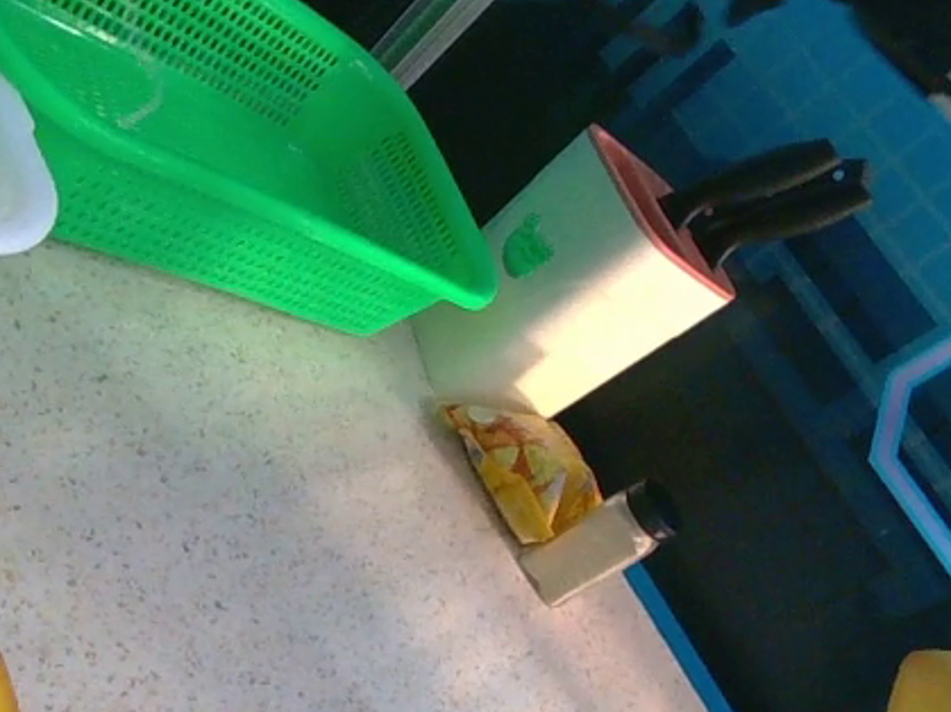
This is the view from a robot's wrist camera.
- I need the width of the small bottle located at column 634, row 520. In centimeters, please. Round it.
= 4
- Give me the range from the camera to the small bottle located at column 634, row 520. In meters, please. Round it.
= 0.57
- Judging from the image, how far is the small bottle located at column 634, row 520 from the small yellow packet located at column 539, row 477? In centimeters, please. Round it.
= 7
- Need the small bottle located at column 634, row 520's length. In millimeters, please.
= 111
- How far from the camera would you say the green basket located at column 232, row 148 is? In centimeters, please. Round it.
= 64
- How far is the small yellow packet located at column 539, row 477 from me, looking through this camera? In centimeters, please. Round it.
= 60
